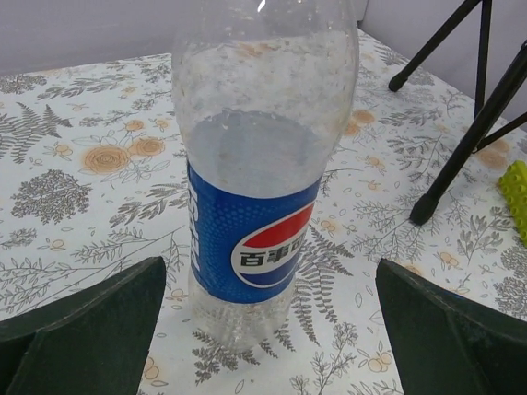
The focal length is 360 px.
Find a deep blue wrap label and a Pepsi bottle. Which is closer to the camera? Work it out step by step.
Deep blue wrap label: pixel (248, 238), depth ≈ 14.9 cm
Pepsi bottle: pixel (248, 156), depth ≈ 12.2 cm
Depths: 12.2 < 14.9
Answer: Pepsi bottle
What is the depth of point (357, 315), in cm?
26.5
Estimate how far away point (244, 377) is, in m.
0.225
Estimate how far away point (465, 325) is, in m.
0.082
